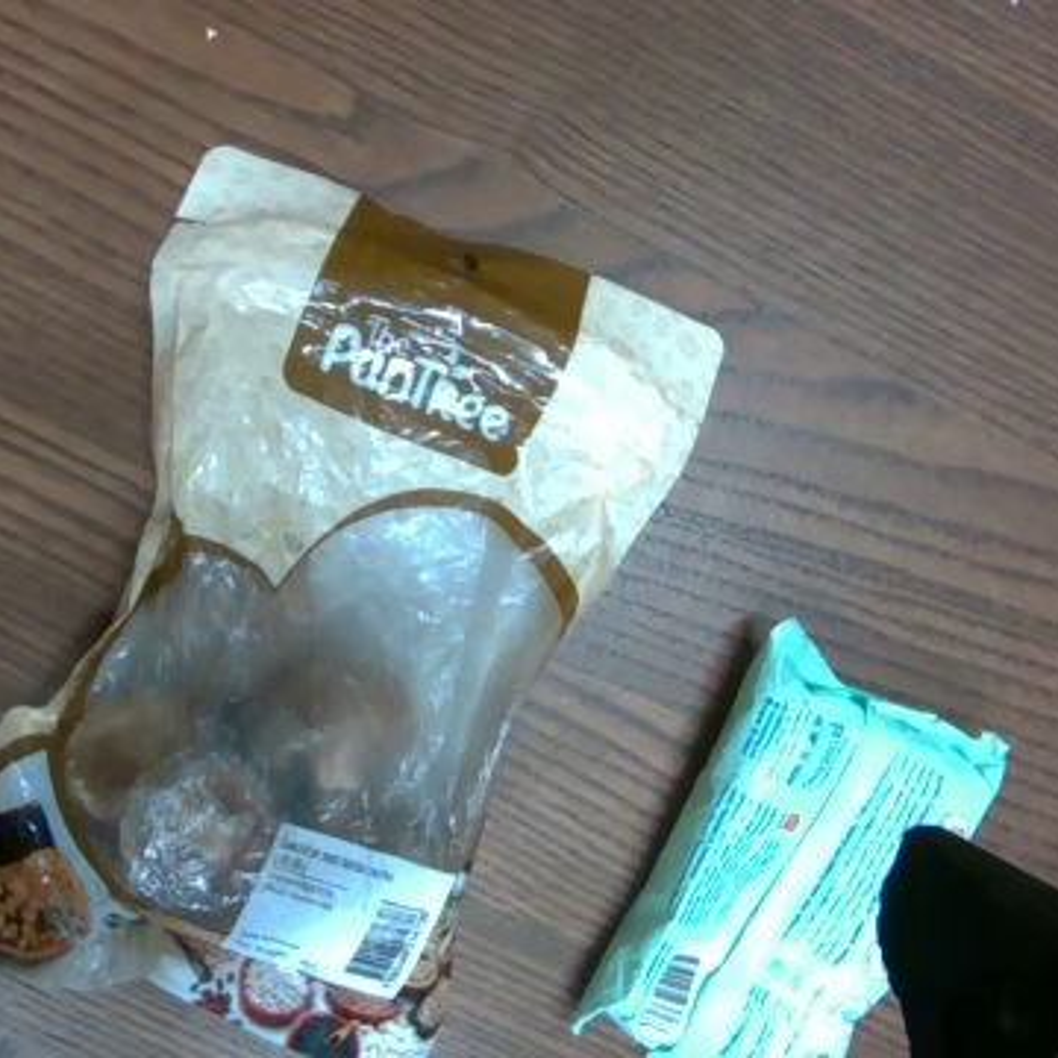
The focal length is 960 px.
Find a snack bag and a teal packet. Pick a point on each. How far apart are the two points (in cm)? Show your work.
Snack bag: at (433, 398), depth ≈ 25.3 cm
Teal packet: at (742, 974), depth ≈ 26.3 cm
Difference in the image plane ≈ 17.9 cm
Depth difference = 26.3 - 25.3 = 1.0 cm
Total distance = sqrt(difference in the image plane^2 + depth difference^2) = sqrt(17.9^2 + 1.0^2) = 17.9 cm
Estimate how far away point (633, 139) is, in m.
0.277
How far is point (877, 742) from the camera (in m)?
0.257
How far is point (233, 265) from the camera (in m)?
0.244
